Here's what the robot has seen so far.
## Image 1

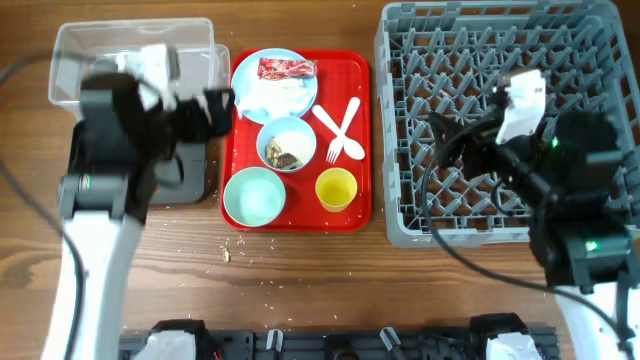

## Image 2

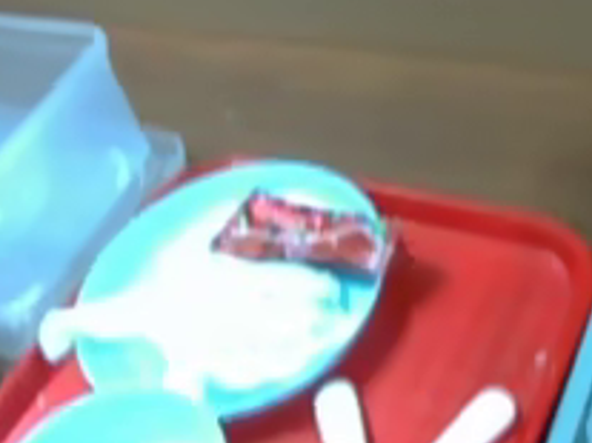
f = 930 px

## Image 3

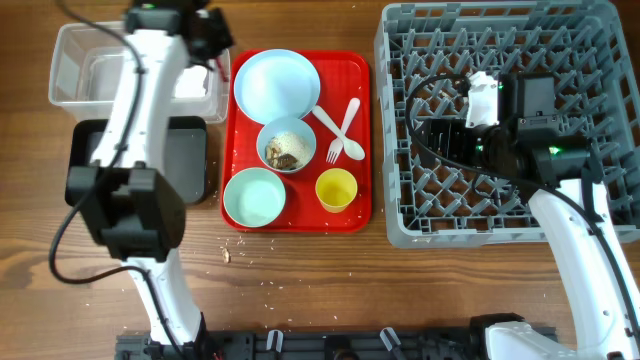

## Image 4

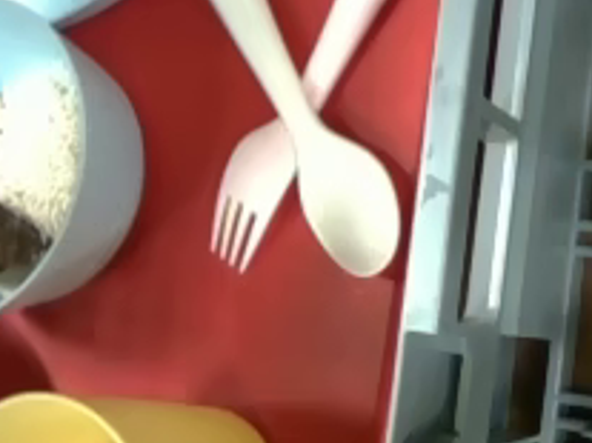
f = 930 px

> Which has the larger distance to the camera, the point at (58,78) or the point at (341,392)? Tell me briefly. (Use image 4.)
the point at (58,78)
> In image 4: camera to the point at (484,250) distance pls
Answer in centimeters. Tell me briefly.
Roughly 23.0cm.
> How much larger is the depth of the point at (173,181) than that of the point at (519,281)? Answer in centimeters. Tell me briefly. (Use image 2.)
About 13.3cm.
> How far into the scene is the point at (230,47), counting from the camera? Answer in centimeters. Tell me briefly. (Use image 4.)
Approximately 36.3cm.
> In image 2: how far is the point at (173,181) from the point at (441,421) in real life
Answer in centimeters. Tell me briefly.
26.6cm
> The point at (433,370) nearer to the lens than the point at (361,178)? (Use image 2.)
yes
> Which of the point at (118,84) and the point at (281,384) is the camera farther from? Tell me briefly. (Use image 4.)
The point at (118,84) is the farther one.
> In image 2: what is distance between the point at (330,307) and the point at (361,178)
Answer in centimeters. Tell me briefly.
Straight line: 10.4cm.
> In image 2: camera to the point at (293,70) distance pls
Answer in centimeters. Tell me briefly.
Its depth is about 70.9cm.
